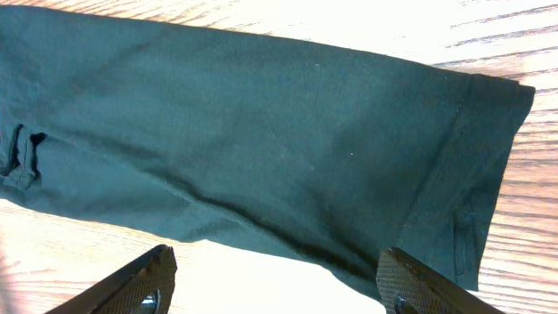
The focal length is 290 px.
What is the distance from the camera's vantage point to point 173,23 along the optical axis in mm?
216

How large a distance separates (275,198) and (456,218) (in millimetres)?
118

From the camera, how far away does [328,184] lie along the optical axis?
201mm

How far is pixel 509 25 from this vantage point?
0.480 ft

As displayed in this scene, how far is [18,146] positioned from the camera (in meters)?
0.323

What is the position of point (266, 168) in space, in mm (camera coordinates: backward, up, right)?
(-214, -9, -9)

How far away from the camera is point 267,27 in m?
0.194

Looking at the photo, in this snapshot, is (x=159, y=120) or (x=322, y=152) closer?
(x=322, y=152)

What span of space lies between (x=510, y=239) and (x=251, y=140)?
0.574ft

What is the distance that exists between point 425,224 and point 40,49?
36.2cm

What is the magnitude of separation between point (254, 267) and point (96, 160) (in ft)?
0.618

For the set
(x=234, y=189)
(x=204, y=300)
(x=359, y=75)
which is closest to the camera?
(x=359, y=75)

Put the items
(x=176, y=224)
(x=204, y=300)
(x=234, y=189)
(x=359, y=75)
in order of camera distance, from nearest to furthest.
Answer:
(x=359, y=75) → (x=234, y=189) → (x=176, y=224) → (x=204, y=300)

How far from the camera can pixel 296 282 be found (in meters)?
0.242

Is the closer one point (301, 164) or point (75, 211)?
point (301, 164)

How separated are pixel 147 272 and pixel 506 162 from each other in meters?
0.183

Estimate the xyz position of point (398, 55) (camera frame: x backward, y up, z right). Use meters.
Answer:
(-0.169, 0.060, 0.070)

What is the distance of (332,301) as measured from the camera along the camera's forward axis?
0.234 meters

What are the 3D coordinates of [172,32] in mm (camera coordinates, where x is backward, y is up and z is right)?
(-215, 94, -81)

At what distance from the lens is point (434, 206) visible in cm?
17.6

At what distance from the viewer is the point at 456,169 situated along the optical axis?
6.52 inches

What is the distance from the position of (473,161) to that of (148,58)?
0.236 meters

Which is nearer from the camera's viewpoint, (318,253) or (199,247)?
(318,253)
